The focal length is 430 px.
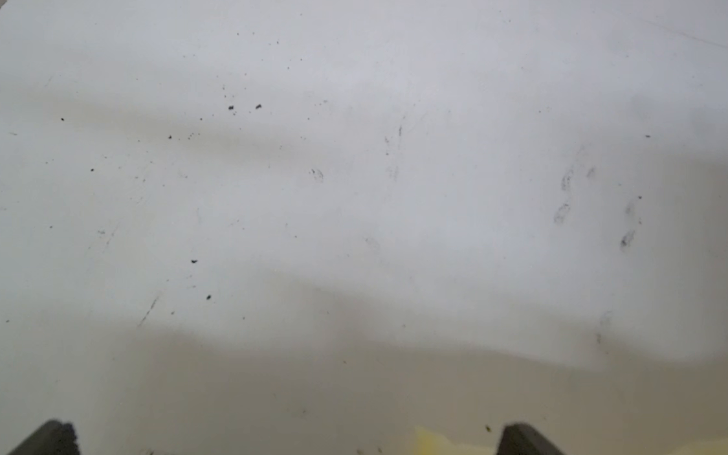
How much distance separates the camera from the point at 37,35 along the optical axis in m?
0.197

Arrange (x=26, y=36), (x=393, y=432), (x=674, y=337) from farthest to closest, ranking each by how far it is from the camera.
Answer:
(x=26, y=36)
(x=674, y=337)
(x=393, y=432)

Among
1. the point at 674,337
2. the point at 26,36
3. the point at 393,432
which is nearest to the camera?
the point at 393,432

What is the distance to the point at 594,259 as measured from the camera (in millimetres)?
183

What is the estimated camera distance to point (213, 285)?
151mm

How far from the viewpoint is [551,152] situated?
20.5 centimetres

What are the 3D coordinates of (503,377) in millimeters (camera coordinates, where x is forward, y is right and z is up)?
(155, 44, -45)

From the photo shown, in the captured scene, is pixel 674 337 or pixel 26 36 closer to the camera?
pixel 674 337

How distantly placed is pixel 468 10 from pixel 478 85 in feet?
0.182

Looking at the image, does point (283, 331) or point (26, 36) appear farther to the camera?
point (26, 36)

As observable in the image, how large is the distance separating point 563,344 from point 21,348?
0.184 meters

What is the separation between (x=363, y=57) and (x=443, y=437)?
16.1 centimetres

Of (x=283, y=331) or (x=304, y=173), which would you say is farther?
(x=304, y=173)

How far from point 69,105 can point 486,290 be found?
194 mm

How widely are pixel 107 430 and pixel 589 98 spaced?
0.239 m

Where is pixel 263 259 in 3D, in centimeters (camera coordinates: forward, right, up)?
(15.9, -3.9, -1.1)

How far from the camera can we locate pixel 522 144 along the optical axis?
0.671 ft

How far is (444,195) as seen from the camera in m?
0.185

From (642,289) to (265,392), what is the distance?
140 mm

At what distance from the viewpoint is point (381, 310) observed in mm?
158

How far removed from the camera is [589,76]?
23.3 cm

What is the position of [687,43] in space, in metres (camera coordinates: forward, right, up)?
(0.256, 0.166, 0.092)

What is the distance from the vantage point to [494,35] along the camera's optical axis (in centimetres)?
23.9
